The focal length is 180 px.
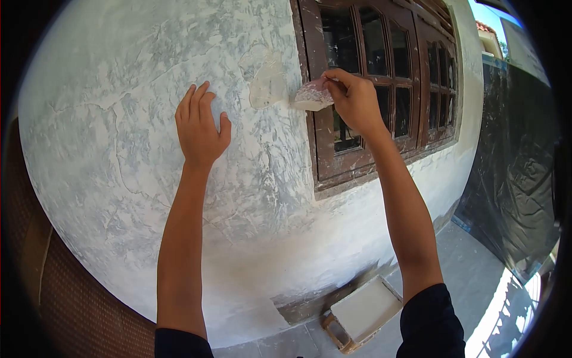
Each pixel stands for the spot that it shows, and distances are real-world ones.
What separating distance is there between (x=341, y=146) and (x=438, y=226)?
1.767 m

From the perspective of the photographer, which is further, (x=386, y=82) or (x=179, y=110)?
(x=386, y=82)

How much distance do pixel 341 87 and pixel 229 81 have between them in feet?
0.668

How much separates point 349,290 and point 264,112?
1.237 m

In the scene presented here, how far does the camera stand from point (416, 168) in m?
0.639

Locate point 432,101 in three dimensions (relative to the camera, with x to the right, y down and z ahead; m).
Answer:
(0.664, -0.369, 0.565)

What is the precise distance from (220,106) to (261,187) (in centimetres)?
20.3

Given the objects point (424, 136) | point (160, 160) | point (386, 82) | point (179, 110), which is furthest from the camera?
point (424, 136)

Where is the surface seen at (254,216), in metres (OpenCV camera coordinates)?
(-0.080, 0.085, 0.457)

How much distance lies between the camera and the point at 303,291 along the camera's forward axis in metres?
0.780

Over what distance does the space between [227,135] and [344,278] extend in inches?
36.10

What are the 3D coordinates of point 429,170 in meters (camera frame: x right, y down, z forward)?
(0.715, -0.066, 0.698)

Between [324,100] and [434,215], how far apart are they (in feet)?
4.430

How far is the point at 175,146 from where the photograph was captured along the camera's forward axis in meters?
0.309

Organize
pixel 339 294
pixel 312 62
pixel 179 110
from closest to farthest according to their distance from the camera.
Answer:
pixel 179 110, pixel 312 62, pixel 339 294

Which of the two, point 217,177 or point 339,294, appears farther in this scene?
point 339,294

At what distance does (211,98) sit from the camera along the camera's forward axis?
0.262 metres

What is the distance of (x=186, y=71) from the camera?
9.82 inches

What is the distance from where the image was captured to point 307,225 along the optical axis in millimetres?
535

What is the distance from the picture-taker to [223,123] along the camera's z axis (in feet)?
0.991

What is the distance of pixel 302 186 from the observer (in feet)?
1.521

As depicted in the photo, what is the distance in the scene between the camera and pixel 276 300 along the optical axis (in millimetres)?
739

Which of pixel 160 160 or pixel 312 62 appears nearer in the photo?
pixel 160 160
